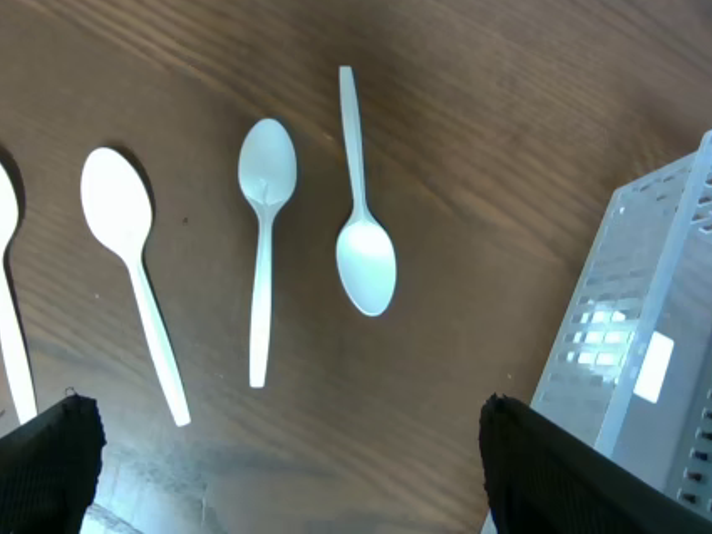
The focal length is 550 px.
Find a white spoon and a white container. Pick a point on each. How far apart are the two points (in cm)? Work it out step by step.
White spoon: pixel (268, 154), depth: about 35.0 cm
White container: pixel (677, 384), depth: about 36.3 cm
Difference in the image plane: about 31.4 cm
Depth difference = 36.3 - 35.0 = 1.3 cm
Straight-line distance = sqrt(difference in the image plane^2 + depth difference^2) = sqrt(31.4^2 + 1.3^2) = 31.4 cm
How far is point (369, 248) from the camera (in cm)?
34.0
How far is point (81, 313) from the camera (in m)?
0.321
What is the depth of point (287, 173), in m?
0.349
